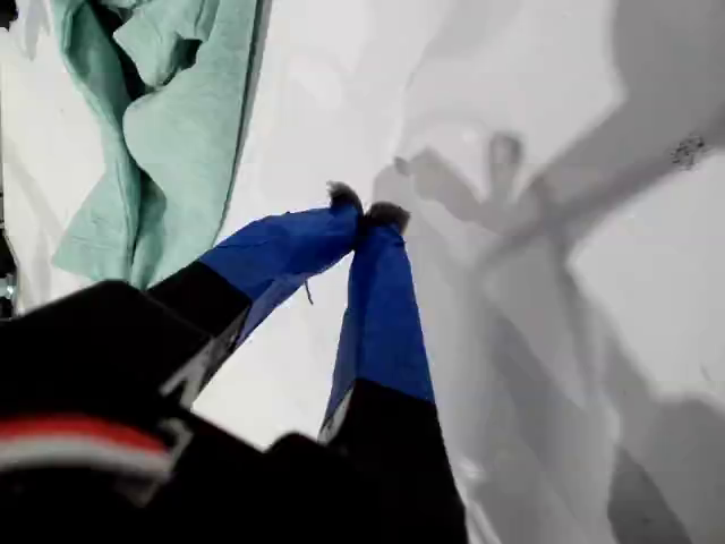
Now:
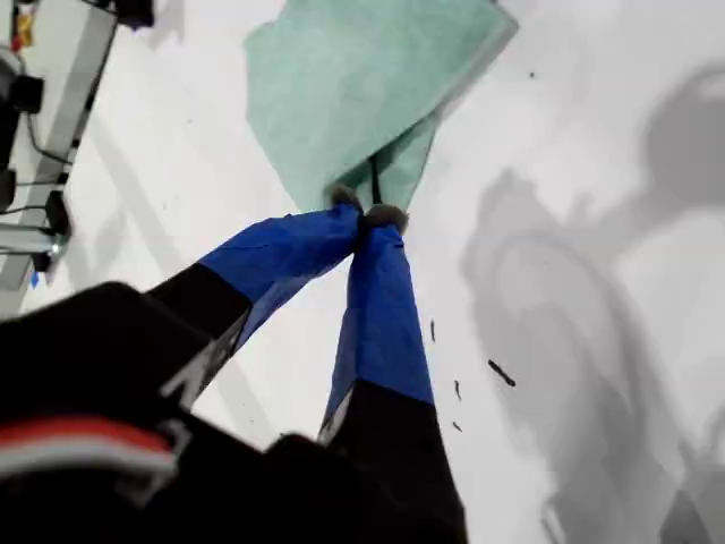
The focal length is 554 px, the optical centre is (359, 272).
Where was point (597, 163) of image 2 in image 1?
[375, 28]
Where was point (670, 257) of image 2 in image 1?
[475, 115]
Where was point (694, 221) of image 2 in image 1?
[489, 56]
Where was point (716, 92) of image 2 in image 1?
out of view
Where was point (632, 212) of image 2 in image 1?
[424, 74]
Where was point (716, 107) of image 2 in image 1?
out of view
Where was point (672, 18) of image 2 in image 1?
out of view
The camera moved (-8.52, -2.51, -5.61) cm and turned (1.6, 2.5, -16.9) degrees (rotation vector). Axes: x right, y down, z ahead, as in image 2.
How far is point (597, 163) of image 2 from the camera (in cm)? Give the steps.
Same point in image 1: (375, 28)
Lens distortion: small
With the camera's turn undone = (375, 28) rotated by (-1.6, -2.5, 16.9) degrees = (418, 58)
Disparity in x = 418 − 597 = -179 px
Pixels from centre = 418 − 359 = 59 px
Depth = (focal length × move right − pixels from centre × move ahead) / disparity = (554 × (-8.52) − 59 × (-5.61)) / (-179) = (-4720.08 − (-330.99)) / (-179) = -4389.09 / (-179) = 24.5 cm
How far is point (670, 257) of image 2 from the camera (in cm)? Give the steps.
Same point in image 1: (475, 115)
Lens distortion: small
With the camera's turn undone = (475, 115) rotated by (-1.6, -2.5, 16.9) degrees = (487, 169)
Disparity in x = 487 − 670 = -183 px
Pixels from centre = 487 − 359 = 128 px
Depth = (focal length × move right − pixels from centre × move ahead) / disparity = (554 × (-8.52) − 128 × (-5.61)) / (-183) = (-4720.08 − (-718.08)) / (-183) = -4002 / (-183) = 21.9 cm
